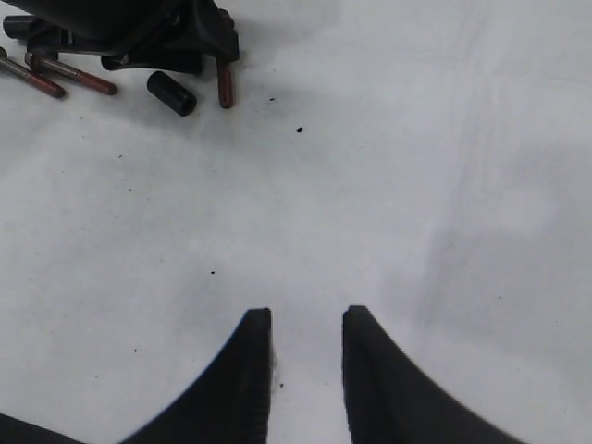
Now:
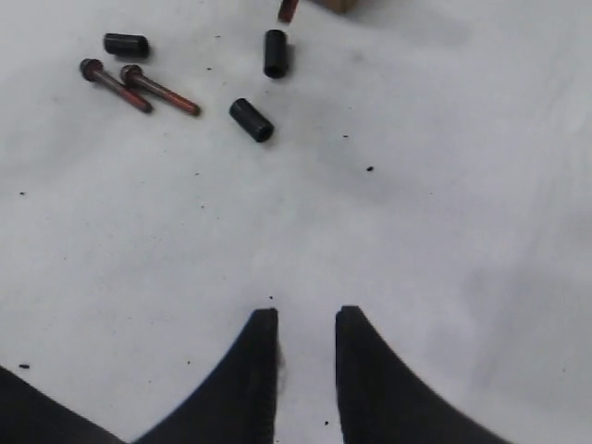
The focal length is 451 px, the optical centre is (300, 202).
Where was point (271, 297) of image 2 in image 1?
[213, 272]
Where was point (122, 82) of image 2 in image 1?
[28, 67]
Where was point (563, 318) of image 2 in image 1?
[500, 254]
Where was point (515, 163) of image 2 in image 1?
[442, 108]
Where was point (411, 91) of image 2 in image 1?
[333, 46]
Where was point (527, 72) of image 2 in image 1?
[446, 15]
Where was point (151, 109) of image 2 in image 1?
[63, 93]
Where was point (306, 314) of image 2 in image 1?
[251, 286]
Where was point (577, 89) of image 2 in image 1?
[495, 27]
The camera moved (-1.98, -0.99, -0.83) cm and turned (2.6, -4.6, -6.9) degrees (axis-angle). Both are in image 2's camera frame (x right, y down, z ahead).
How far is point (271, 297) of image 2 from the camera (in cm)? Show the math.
Match in image 1: (213, 272)
Lens distortion: small
With the camera's turn undone = (213, 272) rotated by (-2.6, 4.6, 6.9) degrees = (241, 283)
Parallax in x = 241 - 271 = -30 px
Pixels from centre = 241 - 300 = -59 px
Depth = (focal length * move right - pixels from centre * move ahead) / parallax = (451 * (-1.98) - (-59) * (-0.83)) / (-30) = (-892.98 - 48.97) / (-30) = -941.95 / (-30) = 31.4 cm
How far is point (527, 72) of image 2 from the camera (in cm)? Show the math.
Match in image 1: (446, 15)
Lens distortion: small
With the camera's turn undone = (446, 15) rotated by (-2.6, 4.6, 6.9) degrees = (505, 54)
Parallax in x = 505 - 527 = -22 px
Pixels from centre = 505 - 300 = 205 px
Depth = (focal length * move right - pixels from centre * move ahead) / parallax = (451 * (-1.98) - 205 * (-0.83)) / (-22) = (-892.98 - (-170.15)) / (-22) = -722.83 / (-22) = 32.9 cm
